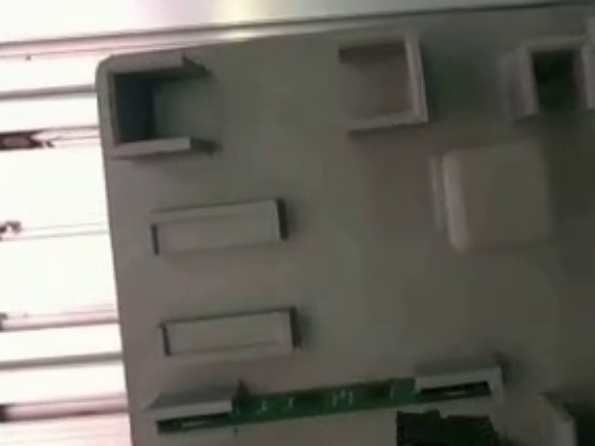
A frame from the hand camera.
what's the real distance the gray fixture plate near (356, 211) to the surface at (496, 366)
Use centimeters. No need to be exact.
9 cm
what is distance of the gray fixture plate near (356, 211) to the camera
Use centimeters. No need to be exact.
35 cm
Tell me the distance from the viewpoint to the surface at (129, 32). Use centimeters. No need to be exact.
37 cm
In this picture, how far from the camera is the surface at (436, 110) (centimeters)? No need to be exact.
35 cm
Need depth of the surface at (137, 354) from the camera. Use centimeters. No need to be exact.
37 cm
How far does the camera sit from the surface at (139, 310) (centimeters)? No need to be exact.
37 cm
